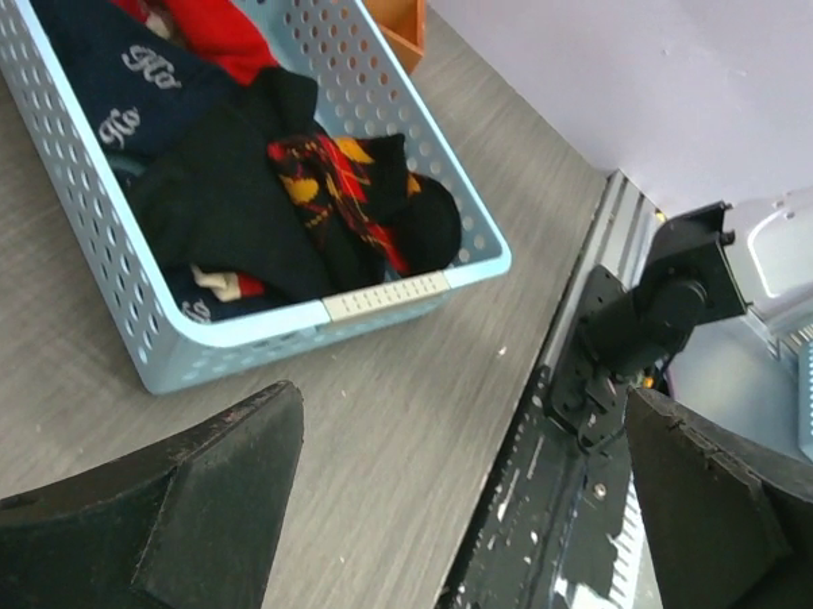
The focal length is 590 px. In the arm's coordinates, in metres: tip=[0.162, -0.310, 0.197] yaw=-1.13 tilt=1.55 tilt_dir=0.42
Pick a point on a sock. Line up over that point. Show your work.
Sock: pixel (220, 33)
Going straight down, the gripper lands at: (246, 570)
Offset right in the image ≈ -0.105 m
Offset up in the image ≈ 0.287 m
Image right, in the arm's axes = (cos(yaw), sin(yaw)) = (cos(-1.13), sin(-1.13)) = (0.427, -0.904)
Image up, in the arm's axes = (-sin(yaw), cos(yaw)) = (0.904, 0.427)
Move = offset right × image right + offset up × image up = -0.105 × (0.427, -0.904) + 0.287 × (0.904, 0.427) = (0.215, 0.217) m
Target = tip + move = (0.162, -0.310) + (0.215, 0.217) = (0.377, -0.093) m
Distance to move = √(0.215² + 0.217²) = 0.305 m
Lined up before moving (within 0.02 m)? 0.305 ≥ 0.02, so no
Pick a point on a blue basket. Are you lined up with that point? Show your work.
Blue basket: pixel (323, 34)
Going straight down, the gripper lands at: (246, 570)
Offset right in the image ≈ -0.048 m, after correcting for the viewing angle (in raw pixels, the point is right of the landing spot)
Offset up in the image ≈ 0.351 m
Image right, in the arm's axes = (cos(yaw), sin(yaw)) = (cos(-1.13), sin(-1.13)) = (0.427, -0.904)
Image up, in the arm's axes = (-sin(yaw), cos(yaw)) = (0.904, 0.427)
Move = offset right × image right + offset up × image up = -0.048 × (0.427, -0.904) + 0.351 × (0.904, 0.427) = (0.297, 0.193) m
Target = tip + move = (0.162, -0.310) + (0.297, 0.193) = (0.459, -0.117) m
Distance to move = √(0.297² + 0.193²) = 0.354 m
Lined up (within 0.02 m)? 0.354 ≥ 0.02, so no
